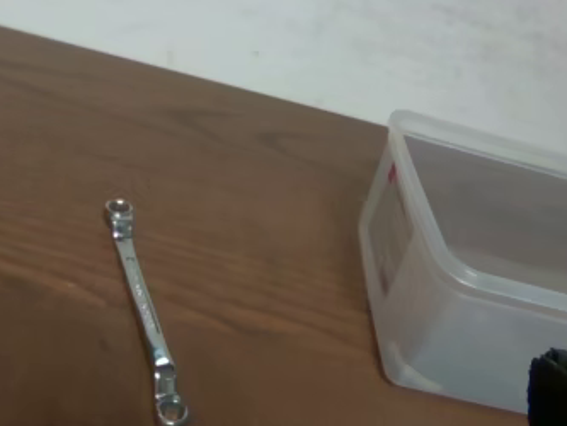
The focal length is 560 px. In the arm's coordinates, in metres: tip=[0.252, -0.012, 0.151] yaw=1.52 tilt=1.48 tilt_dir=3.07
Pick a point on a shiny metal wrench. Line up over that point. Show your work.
Shiny metal wrench: at (169, 404)
Going straight down, the gripper lands: below the image
Gap right in the image ≈ -0.001 m
Gap up in the image ≈ 0.107 m
Image right, in the arm's axes = (cos(yaw), sin(yaw)) = (cos(1.52), sin(1.52)) = (0.051, 0.999)
Image up, in the arm's axes = (-sin(yaw), cos(yaw)) = (-0.999, 0.051)
Move = gap right * image right + gap up * image up = -0.001 * (0.051, 0.999) + 0.107 * (-0.999, 0.051) = (-0.107, 0.004) m
Target = tip + move = (0.252, -0.012) + (-0.107, 0.004) = (0.145, -0.008) m
Length of the move = sqrt((-0.107)^2 + 0.004^2) = 0.107 m
Lined up before the move (within 0.02 m)? 0.107 >= 0.02, so no
